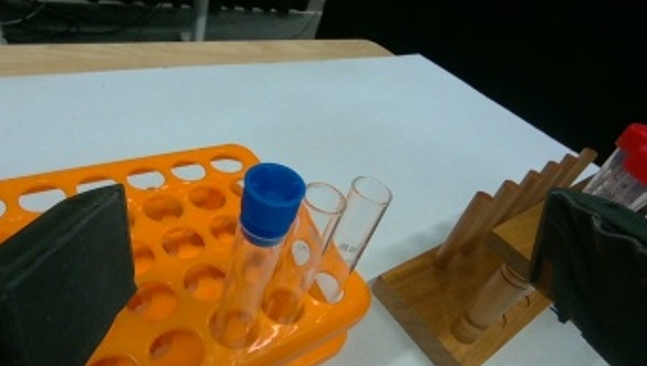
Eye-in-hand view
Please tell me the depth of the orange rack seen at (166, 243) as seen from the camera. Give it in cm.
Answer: Estimated at 17 cm.
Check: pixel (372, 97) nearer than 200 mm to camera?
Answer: No
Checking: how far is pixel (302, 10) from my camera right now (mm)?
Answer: Around 2674 mm.
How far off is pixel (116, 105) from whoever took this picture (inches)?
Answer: About 12 in from the camera.
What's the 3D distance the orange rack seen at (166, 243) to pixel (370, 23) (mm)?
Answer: My estimate is 1364 mm.
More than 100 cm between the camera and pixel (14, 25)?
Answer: Yes
